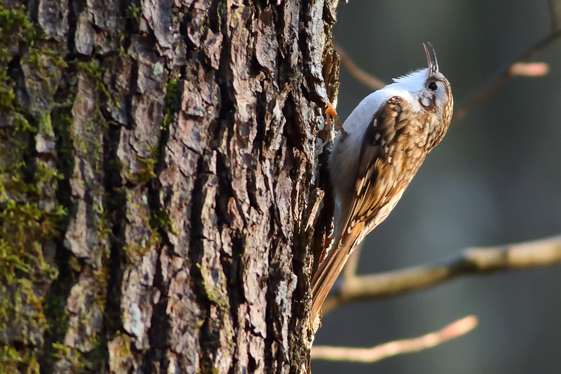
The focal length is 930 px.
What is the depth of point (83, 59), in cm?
26.4
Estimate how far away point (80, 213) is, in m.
0.261
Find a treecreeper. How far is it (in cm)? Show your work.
Pixel: (380, 160)
Opposite edges: (310, 320), (435, 53)
Apparent size = sqrt((435 - 310)**2 + (320 - 53)**2) = 295 px
True size ~ 12.9 cm
Depth = focal length * true size / apparent size = 930 * 12.9 / 295 = 40.7 cm
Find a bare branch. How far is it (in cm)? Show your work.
Pixel: (394, 345)
Opposite edges: (312, 358), (477, 324)
Apparent size = sqrt((477 - 312)**2 + (358 - 324)**2) = 168 px
True size ~ 7.8 cm
Depth = focal length * true size / apparent size = 930 * 7.8 / 168 = 43.2 cm
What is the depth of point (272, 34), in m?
0.297
